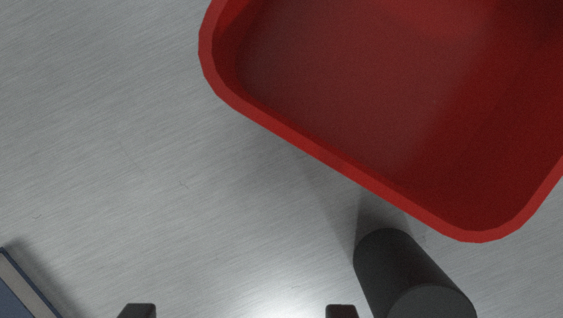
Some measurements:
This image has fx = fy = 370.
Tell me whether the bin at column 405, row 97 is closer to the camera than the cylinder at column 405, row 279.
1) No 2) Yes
1
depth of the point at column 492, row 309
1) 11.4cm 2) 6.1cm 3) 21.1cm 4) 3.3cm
3
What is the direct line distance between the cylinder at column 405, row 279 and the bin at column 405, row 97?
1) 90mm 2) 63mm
1
